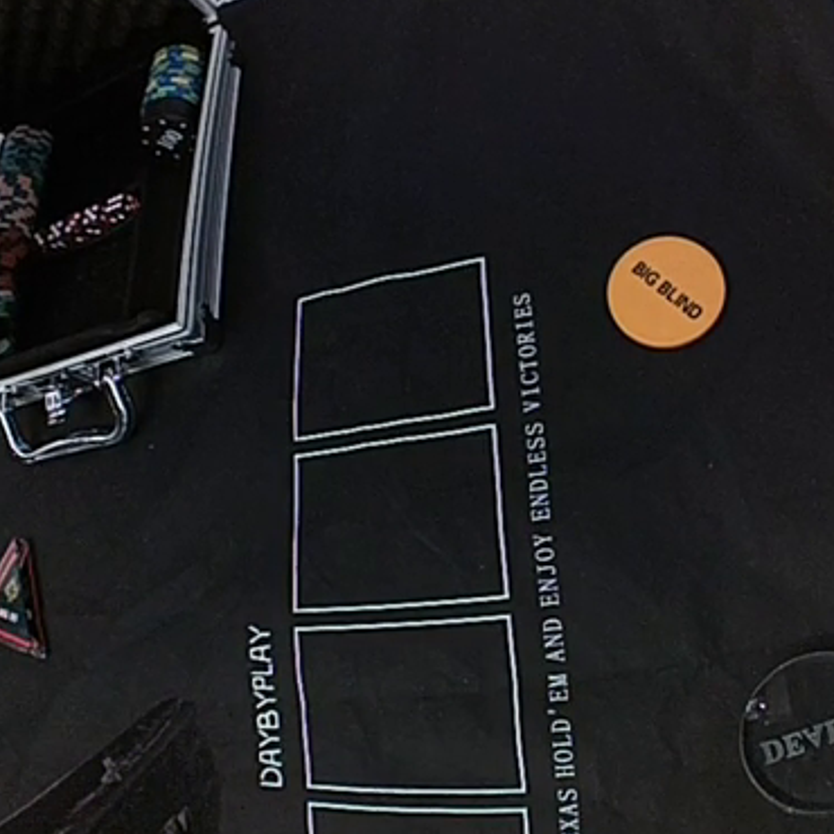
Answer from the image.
Question: What's the along-axis gap between the gripper tips and the red-edged triangle, in cm? Digits only.
Answer: 19.1

Question: How far off are the gripper fingertips from the orange button at <668, 280>, in cm? Digits only.
Answer: 23.8

Question: Along the approach direction, how far must the gripper still advance to reach the dark round button at <803, 717>, in cm? Digits only.
Answer: 9.8

Question: Find the left/right offset of the red-edged triangle relative to the tips of the gripper. (in cm) Digits only. Use signs: + is right.
Answer: -28.9

Question: The dark round button at <803, 717>, left or right of the fingertips, and how much, in cm? Digits only. Count right as positive.
Answer: +9.7

